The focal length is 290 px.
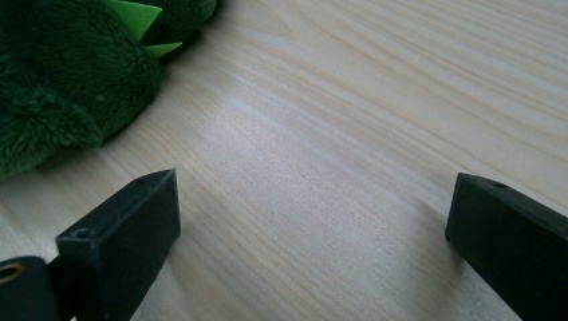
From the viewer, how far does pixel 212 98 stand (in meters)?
0.128

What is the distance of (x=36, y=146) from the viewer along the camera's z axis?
0.096 m

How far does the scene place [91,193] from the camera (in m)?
0.109

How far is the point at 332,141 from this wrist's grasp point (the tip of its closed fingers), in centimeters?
1.9

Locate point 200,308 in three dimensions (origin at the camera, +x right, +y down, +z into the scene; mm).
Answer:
(-26, 46, 91)

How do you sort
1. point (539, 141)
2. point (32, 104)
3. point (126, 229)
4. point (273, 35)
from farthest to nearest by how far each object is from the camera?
point (273, 35), point (539, 141), point (32, 104), point (126, 229)

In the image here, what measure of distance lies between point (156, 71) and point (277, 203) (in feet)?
0.255

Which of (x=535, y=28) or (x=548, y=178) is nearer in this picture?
(x=548, y=178)

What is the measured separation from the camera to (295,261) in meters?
0.097

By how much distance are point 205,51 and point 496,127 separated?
13.4 centimetres

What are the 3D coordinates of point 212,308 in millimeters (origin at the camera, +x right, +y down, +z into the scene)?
(-22, 46, 91)

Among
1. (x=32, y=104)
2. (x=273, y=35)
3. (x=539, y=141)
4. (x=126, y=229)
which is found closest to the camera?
(x=126, y=229)

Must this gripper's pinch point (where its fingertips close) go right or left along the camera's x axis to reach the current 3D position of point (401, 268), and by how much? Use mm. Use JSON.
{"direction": "right", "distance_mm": 30}

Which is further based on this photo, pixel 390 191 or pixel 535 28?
pixel 535 28

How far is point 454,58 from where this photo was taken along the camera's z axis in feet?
0.453

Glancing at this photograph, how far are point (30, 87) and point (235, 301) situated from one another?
94mm

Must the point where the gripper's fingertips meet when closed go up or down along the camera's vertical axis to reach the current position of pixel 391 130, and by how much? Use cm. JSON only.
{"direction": "up", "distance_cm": 1.9}

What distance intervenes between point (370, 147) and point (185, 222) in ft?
0.249

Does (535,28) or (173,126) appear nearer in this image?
(173,126)

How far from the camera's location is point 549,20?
149 millimetres

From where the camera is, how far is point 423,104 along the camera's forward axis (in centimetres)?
12.6

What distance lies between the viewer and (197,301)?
9.2cm

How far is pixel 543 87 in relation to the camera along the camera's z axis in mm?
129

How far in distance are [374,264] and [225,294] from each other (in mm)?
49

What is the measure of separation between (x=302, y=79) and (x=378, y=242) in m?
0.077

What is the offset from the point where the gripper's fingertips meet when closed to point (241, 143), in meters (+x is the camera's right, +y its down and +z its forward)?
(-0.026, -0.013, 0.005)

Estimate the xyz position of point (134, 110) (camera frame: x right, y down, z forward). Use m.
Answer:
(-0.063, -0.021, 0.122)
